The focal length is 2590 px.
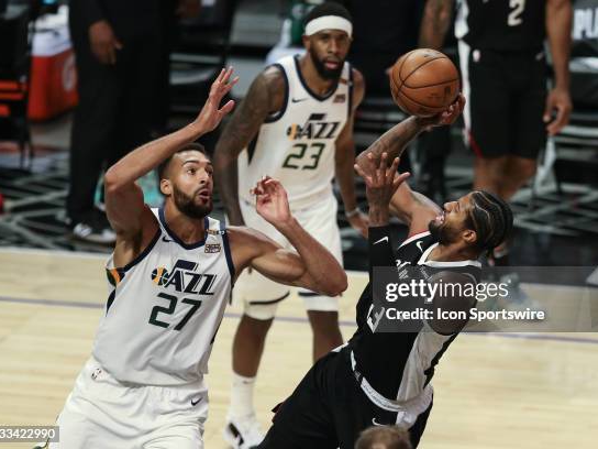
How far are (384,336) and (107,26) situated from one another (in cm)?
885

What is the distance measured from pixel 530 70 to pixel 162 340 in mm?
7039

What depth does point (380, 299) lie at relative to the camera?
9.75 meters

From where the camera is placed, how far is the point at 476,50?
1663 centimetres

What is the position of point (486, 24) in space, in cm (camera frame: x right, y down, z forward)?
(120, -128, 1664)

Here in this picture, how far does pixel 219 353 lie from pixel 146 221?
4.72 metres

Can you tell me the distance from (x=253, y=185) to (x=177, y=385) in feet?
10.8

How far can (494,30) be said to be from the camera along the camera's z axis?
16.6 meters

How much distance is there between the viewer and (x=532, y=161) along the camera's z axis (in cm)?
1669

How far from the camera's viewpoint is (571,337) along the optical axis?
15753 millimetres

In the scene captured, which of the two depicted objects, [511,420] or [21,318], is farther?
[21,318]

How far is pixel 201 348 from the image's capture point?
10.1 m

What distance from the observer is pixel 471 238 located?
31.5 ft

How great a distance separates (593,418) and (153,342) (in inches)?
155

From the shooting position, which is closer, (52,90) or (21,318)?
(21,318)

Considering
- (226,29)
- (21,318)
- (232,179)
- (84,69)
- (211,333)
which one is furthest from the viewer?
(226,29)

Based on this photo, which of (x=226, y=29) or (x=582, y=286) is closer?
(x=582, y=286)

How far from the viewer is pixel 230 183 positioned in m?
12.6

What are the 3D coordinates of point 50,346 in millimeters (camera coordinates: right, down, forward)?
(-1420, 693, 14799)

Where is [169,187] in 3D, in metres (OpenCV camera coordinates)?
(-0.51, -0.14, 10.16)

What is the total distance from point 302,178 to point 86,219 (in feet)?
19.1

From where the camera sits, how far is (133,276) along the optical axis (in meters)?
9.99

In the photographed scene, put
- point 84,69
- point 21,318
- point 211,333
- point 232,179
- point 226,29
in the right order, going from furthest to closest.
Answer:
point 226,29
point 84,69
point 21,318
point 232,179
point 211,333
